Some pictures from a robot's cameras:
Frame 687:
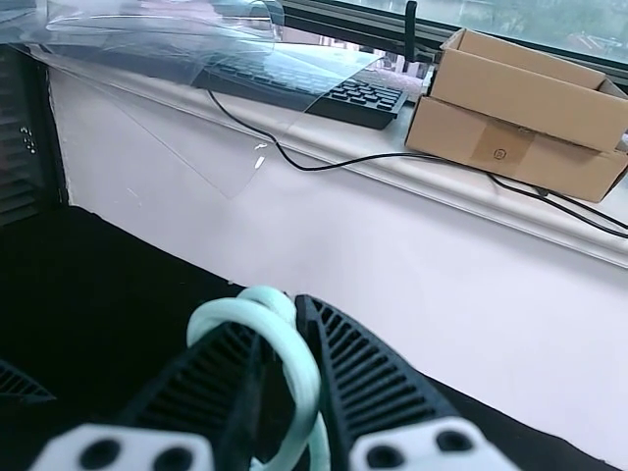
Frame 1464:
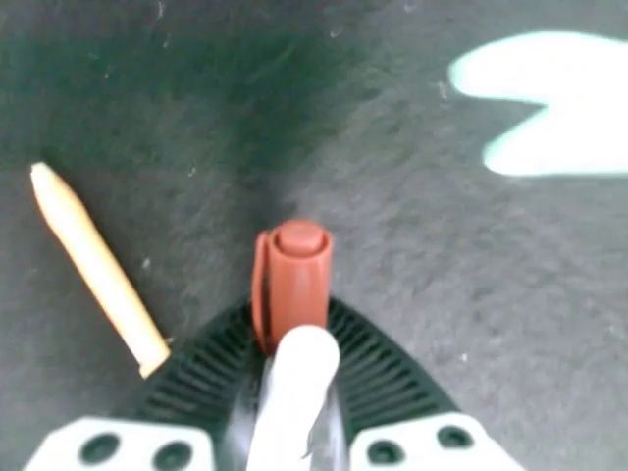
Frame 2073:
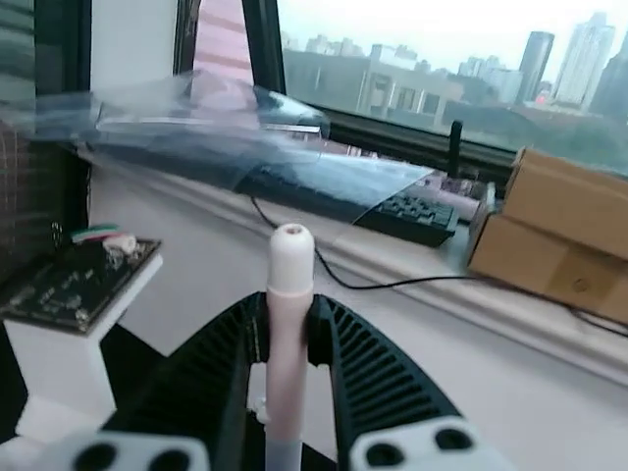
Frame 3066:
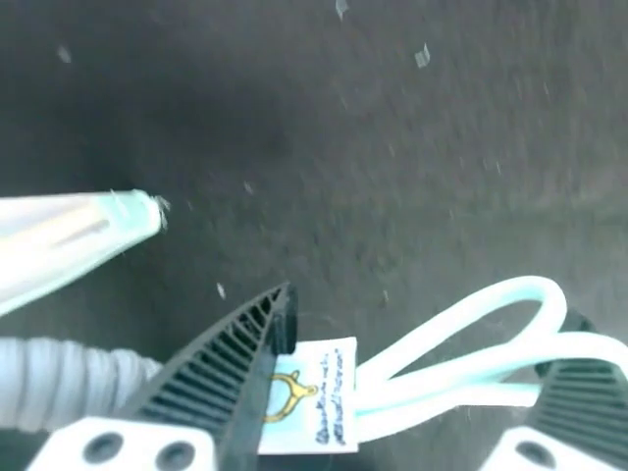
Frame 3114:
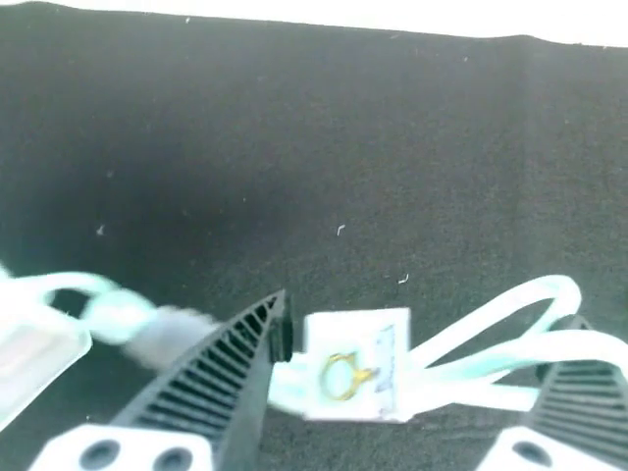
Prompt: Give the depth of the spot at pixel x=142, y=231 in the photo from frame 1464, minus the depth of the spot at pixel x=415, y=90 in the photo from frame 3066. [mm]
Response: -91 mm.

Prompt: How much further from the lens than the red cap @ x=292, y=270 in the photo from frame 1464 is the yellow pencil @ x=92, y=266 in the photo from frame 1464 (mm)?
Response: About 67 mm.

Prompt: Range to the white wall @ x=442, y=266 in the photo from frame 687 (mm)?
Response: About 452 mm.

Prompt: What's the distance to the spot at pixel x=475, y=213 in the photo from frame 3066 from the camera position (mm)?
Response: About 266 mm.

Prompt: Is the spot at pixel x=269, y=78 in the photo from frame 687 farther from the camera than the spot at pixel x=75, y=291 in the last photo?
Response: Yes.

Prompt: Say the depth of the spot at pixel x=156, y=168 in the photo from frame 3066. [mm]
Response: About 276 mm.

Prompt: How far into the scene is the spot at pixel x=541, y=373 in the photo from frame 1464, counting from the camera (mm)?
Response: About 197 mm.

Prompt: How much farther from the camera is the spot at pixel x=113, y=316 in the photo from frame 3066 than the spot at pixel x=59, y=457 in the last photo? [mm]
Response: 216 mm.

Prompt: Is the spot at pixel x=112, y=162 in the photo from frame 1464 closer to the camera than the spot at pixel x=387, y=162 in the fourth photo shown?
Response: Yes.

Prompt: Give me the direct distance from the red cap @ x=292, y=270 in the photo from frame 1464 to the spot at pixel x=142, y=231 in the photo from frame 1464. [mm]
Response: About 95 mm.

